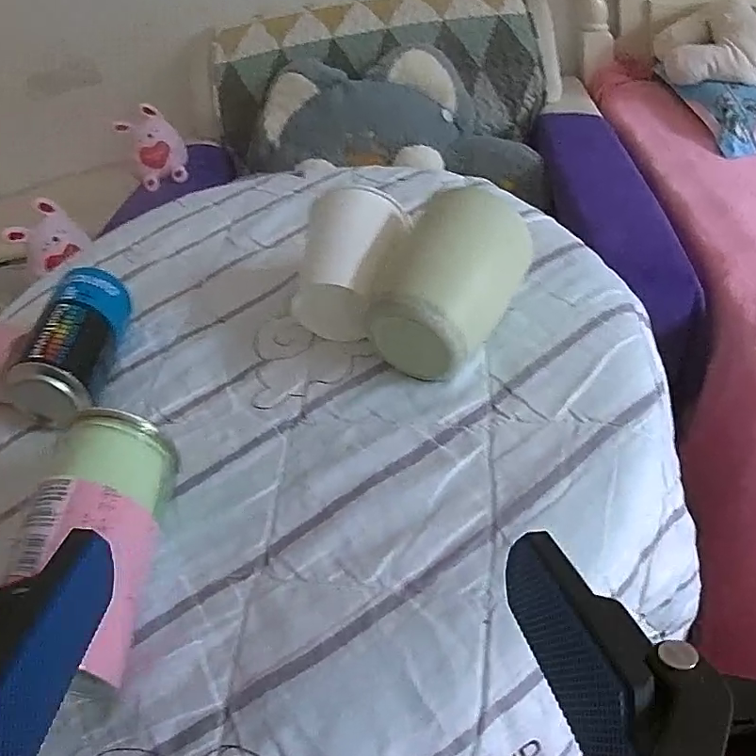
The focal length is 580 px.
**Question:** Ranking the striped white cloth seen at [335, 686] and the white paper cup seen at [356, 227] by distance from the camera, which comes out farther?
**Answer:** the white paper cup

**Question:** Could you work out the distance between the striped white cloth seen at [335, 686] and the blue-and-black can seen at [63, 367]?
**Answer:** 24.8cm

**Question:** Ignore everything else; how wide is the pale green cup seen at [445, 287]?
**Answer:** 7.1cm

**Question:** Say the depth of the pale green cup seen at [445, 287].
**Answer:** 29.6cm

